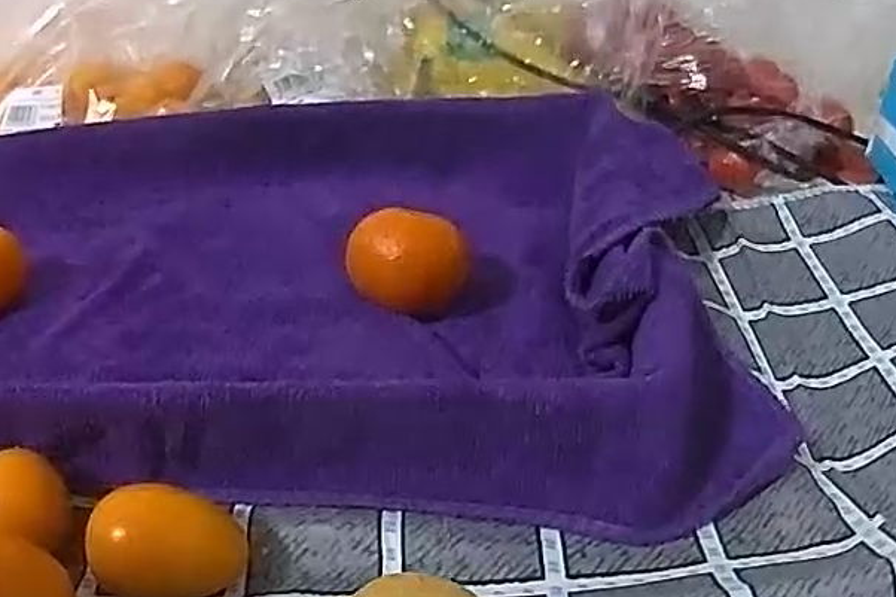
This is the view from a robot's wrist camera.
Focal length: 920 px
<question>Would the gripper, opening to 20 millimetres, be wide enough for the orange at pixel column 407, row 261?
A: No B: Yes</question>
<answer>A: No</answer>
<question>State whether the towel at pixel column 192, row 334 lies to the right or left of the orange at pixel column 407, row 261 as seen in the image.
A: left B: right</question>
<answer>A: left</answer>
